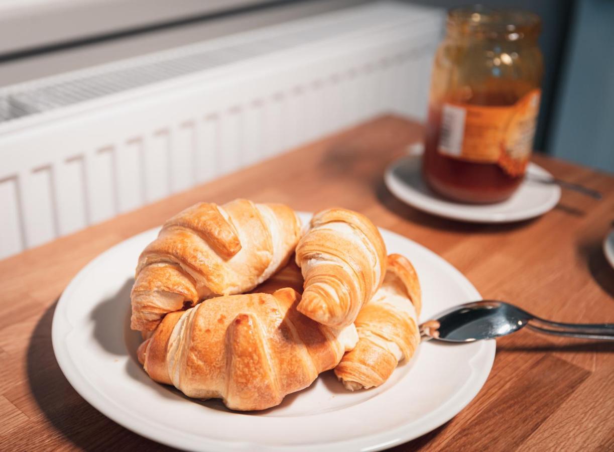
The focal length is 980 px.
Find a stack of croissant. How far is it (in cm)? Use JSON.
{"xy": [270, 302], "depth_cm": 54.1}
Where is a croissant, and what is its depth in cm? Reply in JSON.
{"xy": [243, 349], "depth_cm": 52.4}
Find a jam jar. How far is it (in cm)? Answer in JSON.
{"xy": [483, 104], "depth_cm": 73.4}
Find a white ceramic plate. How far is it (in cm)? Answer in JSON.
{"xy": [490, 213], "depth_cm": 74.8}
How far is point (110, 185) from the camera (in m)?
0.87
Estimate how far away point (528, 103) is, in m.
0.72
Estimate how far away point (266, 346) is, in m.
0.53
